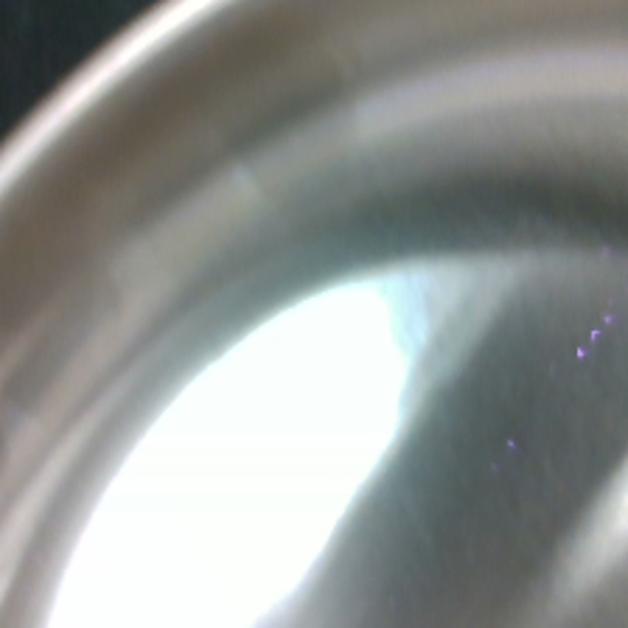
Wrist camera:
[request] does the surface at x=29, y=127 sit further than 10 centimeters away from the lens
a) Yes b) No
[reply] b
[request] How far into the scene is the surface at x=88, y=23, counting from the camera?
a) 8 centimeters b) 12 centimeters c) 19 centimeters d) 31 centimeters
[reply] a
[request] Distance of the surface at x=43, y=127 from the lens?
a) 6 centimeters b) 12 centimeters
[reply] a
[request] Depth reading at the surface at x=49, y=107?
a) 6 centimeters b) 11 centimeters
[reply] a
